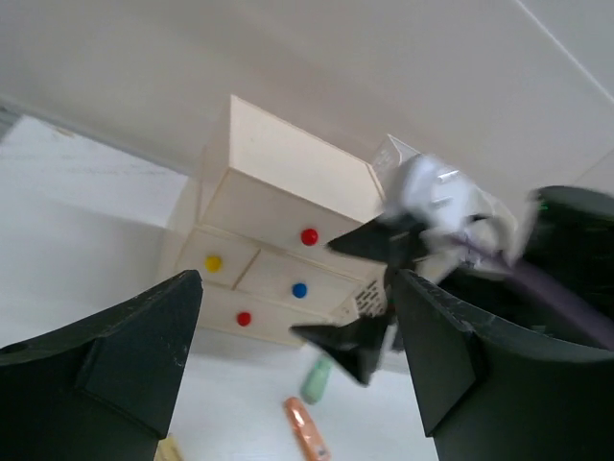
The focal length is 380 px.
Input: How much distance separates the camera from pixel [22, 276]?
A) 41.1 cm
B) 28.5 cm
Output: A) 41.1 cm
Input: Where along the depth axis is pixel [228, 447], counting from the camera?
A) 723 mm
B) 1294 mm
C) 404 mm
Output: C) 404 mm
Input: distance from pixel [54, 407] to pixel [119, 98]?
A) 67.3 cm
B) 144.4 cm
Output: A) 67.3 cm
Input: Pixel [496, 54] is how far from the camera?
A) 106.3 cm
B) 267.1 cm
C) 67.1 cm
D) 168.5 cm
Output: C) 67.1 cm
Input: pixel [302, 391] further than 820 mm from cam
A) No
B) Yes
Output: A) No
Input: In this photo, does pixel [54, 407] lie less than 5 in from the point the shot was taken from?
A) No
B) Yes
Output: B) Yes
